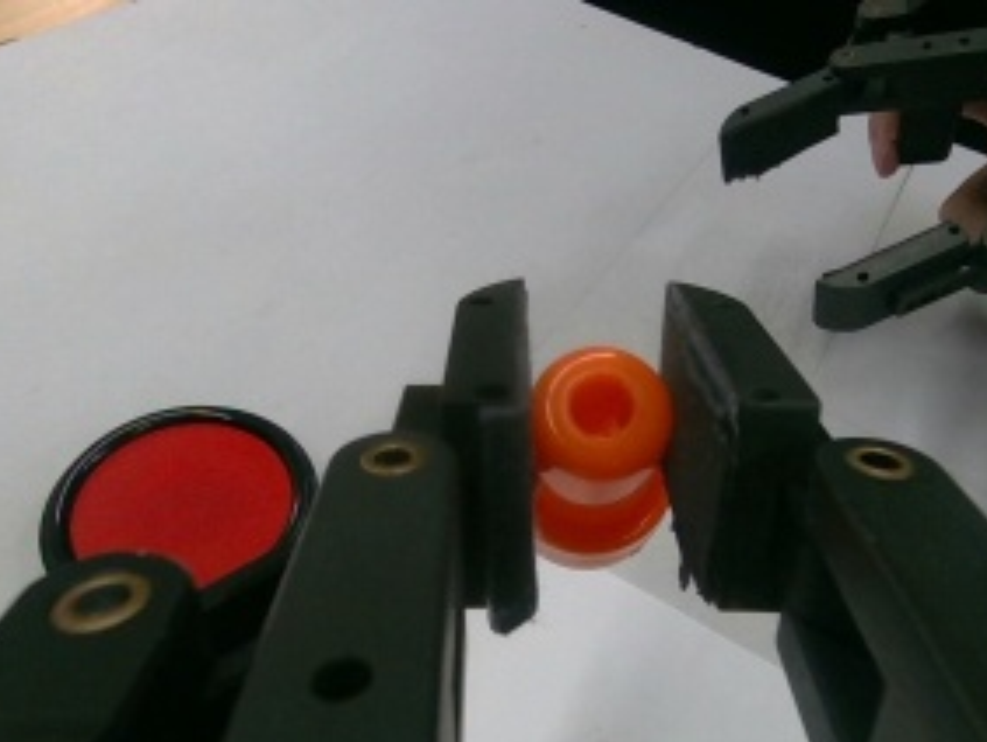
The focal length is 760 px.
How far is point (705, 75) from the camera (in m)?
0.433
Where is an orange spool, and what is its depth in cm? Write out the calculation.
Location: (600, 400)
Endpoints: (602, 348), (602, 565)
Span in the image = 565 - 348 = 217 px
Actual span: about 3.2 cm
Distance from the camera = focal length * actual span / span in the image = 760 * 3.2 / 217 = 11.2 cm
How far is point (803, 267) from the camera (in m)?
0.331
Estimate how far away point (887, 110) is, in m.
0.246
